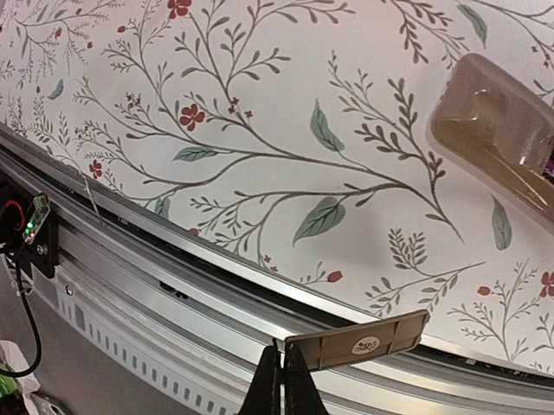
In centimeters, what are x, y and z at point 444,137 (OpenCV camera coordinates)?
(7.4, -3.0, 11.5)

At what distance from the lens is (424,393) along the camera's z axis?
0.15 m

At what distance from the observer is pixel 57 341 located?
25.6 centimetres

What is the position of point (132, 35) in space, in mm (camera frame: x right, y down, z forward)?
(-100, -118, 163)

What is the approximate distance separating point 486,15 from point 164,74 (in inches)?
7.50

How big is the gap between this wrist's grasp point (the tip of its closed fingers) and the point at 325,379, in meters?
0.10

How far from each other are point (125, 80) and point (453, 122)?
19.6 centimetres

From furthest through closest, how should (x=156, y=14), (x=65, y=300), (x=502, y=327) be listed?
1. (x=65, y=300)
2. (x=156, y=14)
3. (x=502, y=327)

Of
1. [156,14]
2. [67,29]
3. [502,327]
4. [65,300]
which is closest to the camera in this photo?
[502,327]

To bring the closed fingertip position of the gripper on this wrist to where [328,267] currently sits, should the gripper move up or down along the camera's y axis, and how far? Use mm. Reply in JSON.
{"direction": "up", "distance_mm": 19}

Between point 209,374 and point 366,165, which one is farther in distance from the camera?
point 209,374

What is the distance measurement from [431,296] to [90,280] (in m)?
0.26

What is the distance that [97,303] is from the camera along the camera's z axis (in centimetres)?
21.2

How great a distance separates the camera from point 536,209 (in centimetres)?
11.1

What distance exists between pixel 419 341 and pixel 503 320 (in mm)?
83

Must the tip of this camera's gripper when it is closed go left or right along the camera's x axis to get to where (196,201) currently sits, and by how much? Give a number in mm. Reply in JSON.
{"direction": "left", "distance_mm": 49}

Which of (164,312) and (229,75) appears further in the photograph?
(164,312)

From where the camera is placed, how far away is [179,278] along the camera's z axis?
184 millimetres

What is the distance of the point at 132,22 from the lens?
0.531 ft

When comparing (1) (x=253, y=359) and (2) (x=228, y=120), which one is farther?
(1) (x=253, y=359)

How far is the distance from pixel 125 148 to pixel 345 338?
0.571 feet

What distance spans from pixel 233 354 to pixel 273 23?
0.682ft

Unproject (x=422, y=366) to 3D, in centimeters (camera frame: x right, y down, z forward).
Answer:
(9.3, 10.3, 15.5)

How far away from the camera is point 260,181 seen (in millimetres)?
156

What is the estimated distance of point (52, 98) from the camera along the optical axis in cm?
19.5

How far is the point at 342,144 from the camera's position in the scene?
5.59 inches

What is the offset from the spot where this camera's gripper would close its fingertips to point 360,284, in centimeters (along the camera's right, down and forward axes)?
(4.3, -1.0, 5.8)
